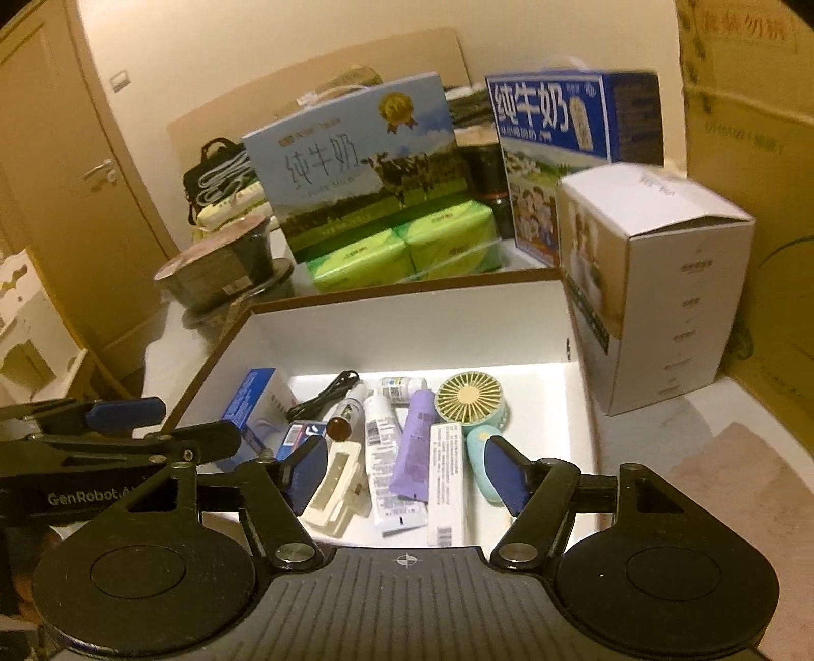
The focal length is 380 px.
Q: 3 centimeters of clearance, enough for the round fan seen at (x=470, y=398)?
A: No.
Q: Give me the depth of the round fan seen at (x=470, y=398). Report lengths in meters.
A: About 0.337 meters.
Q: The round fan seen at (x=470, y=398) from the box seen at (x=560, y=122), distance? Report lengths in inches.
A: About 12.3 inches.
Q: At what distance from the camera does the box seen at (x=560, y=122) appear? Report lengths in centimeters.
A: About 33.7 centimeters.
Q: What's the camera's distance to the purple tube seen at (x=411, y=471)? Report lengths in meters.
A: About 0.309 meters.
